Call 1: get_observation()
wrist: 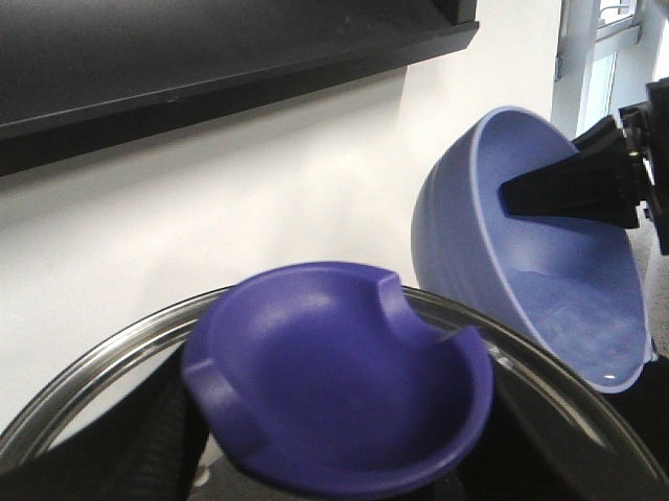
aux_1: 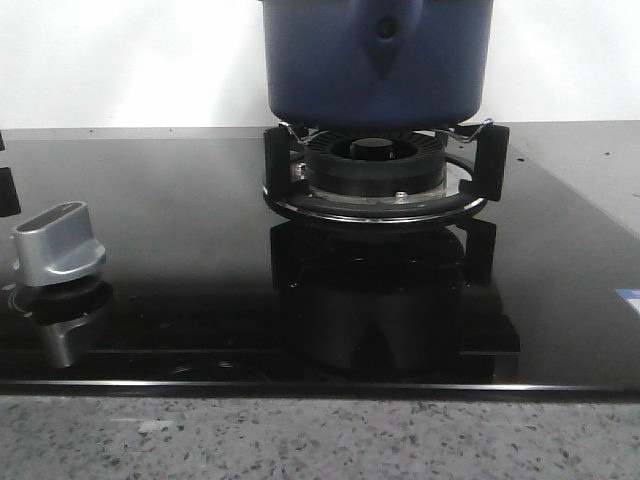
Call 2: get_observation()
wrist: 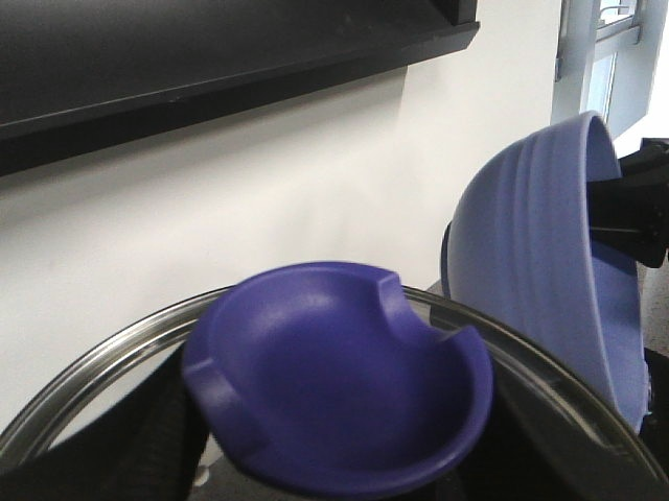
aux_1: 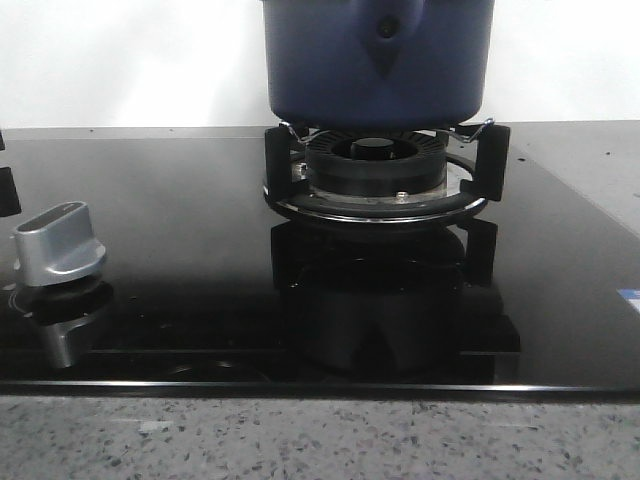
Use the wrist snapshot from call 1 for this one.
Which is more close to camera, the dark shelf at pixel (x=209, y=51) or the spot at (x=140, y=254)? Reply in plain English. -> Weighing the dark shelf at pixel (x=209, y=51) against the spot at (x=140, y=254) for camera distance, the nearer is the dark shelf at pixel (x=209, y=51).
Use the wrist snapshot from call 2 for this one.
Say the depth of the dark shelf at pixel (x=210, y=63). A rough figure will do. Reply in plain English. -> The camera sees the dark shelf at pixel (x=210, y=63) at a depth of 29 cm.
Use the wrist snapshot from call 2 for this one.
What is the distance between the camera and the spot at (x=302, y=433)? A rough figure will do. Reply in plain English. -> The estimated depth of the spot at (x=302, y=433) from the camera is 10 cm.
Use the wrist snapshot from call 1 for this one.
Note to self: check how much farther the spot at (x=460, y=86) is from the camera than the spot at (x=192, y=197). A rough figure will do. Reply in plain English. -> The additional distance from the camera to the spot at (x=460, y=86), beyond the spot at (x=192, y=197), is 23 cm.
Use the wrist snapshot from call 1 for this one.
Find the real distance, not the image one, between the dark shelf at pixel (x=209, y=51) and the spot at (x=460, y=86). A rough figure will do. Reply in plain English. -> distance from the dark shelf at pixel (x=209, y=51) to the spot at (x=460, y=86) is roughly 38 cm
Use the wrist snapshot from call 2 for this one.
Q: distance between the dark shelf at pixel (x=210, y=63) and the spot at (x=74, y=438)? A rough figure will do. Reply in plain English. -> The spot at (x=74, y=438) lies at a distance from the dark shelf at pixel (x=210, y=63) of about 25 cm.
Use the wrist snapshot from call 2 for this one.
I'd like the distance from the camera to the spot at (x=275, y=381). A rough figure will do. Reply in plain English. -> The distance from the camera to the spot at (x=275, y=381) is 11 cm.
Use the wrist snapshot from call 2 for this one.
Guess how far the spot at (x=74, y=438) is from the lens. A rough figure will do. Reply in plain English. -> The spot at (x=74, y=438) lies at roughly 7 cm from the camera.
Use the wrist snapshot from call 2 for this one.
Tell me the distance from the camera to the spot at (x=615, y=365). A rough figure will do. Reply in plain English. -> Measured from the camera, the spot at (x=615, y=365) is 30 cm away.
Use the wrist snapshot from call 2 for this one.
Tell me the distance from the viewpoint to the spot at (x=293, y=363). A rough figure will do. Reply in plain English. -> The spot at (x=293, y=363) has a depth from the camera of 11 cm.
